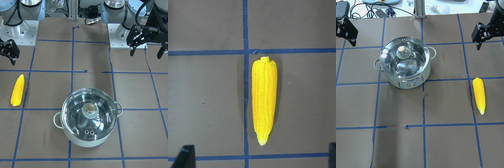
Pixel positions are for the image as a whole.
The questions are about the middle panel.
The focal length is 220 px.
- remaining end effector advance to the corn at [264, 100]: 272 mm
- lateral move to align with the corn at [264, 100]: Right 26 mm
